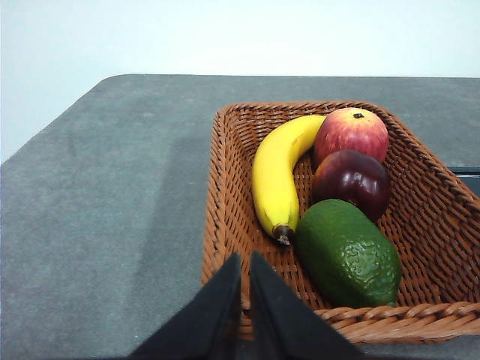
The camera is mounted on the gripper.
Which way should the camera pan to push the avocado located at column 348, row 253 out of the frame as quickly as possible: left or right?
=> left
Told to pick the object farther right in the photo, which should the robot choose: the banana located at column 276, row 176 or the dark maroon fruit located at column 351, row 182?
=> the dark maroon fruit
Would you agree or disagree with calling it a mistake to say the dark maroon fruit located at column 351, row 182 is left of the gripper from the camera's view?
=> agree
